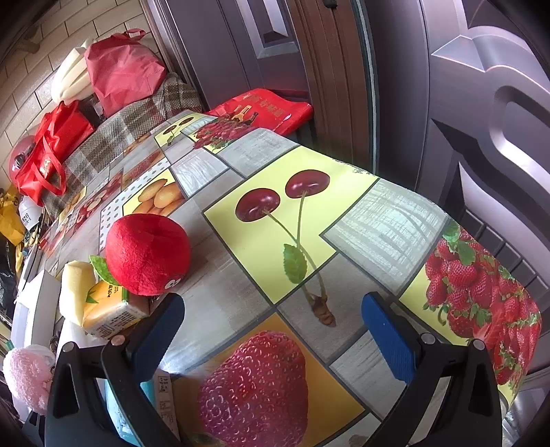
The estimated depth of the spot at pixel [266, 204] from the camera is 6.9 inches.
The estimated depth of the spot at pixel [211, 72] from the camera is 21.7 inches.
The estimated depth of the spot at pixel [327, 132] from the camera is 13.1 inches.
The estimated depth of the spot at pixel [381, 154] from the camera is 11.7 inches.
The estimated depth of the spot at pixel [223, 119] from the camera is 13.5 inches.
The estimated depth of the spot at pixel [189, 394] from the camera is 3.8 inches.
